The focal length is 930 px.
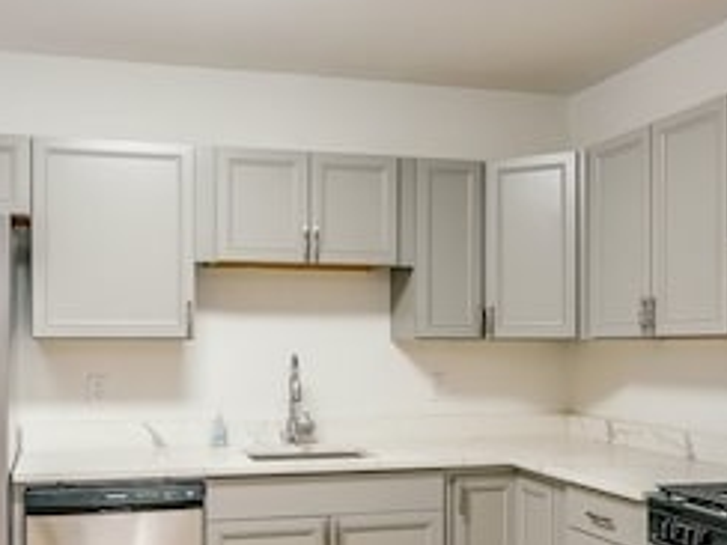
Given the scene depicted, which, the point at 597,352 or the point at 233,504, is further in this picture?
the point at 597,352

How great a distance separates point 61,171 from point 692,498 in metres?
2.49

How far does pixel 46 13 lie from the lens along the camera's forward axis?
10.9ft

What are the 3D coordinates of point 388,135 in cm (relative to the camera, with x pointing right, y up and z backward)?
(11, 61, -428)

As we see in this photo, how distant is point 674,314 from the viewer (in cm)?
331

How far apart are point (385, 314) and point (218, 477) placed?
1.27 meters

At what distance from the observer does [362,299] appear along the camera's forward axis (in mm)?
4206

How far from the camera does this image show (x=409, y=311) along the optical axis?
4.04 meters

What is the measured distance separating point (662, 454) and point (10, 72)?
307cm

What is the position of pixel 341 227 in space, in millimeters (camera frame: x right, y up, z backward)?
(-99, 177, -3889)

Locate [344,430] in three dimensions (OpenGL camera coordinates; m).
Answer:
(-0.09, -0.71, -4.10)

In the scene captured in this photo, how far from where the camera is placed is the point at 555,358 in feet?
14.7

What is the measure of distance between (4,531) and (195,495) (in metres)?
0.66

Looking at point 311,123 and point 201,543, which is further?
point 311,123

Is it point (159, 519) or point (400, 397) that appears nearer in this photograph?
point (159, 519)

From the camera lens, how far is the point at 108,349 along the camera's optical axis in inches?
150

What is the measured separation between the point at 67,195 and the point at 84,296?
1.29ft

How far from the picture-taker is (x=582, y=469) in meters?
3.29

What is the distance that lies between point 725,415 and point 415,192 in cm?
151

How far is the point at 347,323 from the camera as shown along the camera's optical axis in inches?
164

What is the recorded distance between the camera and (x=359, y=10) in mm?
3348
